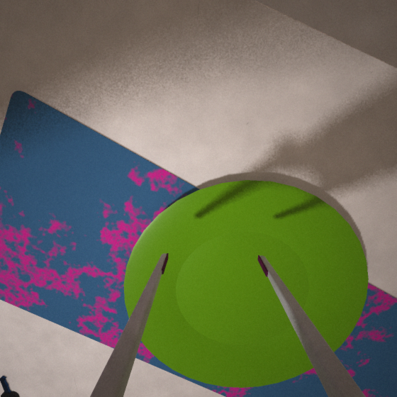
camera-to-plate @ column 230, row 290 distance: 21.1 cm.
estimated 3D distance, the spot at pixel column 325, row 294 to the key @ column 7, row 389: 45.3 cm.
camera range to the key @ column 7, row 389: 25.9 cm.
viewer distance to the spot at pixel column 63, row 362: 24.9 cm.
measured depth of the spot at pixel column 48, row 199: 19.3 cm.
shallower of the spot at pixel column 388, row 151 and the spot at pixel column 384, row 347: The spot at pixel column 388, row 151.
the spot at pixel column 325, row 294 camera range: 20.4 cm.
